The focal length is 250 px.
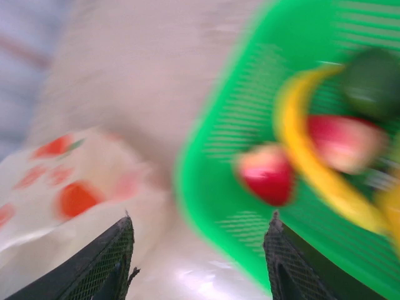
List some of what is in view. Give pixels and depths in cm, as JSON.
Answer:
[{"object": "red fruit", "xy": [269, 175], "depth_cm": 25.5}]

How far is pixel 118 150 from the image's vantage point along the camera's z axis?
36.9 cm

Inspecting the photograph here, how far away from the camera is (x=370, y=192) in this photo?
24.2 centimetres

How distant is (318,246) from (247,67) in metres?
0.201

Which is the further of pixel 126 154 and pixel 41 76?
pixel 41 76

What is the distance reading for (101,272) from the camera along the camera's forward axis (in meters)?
0.070

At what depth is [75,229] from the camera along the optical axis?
23.8 centimetres

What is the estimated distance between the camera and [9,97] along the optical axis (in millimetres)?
649

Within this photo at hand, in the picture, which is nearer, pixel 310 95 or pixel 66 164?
pixel 310 95

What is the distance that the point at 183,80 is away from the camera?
40.1cm

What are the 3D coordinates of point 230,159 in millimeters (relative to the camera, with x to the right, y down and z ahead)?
(37, 12, 287)

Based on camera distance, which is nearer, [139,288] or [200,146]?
[200,146]

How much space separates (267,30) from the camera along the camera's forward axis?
0.811ft

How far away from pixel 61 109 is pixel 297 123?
526mm

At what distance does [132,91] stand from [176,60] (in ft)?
0.342

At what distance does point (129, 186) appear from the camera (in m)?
0.312

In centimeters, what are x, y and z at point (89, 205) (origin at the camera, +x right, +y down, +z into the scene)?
(-12.9, 6.8, 29.0)

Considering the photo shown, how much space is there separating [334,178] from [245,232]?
0.101 metres
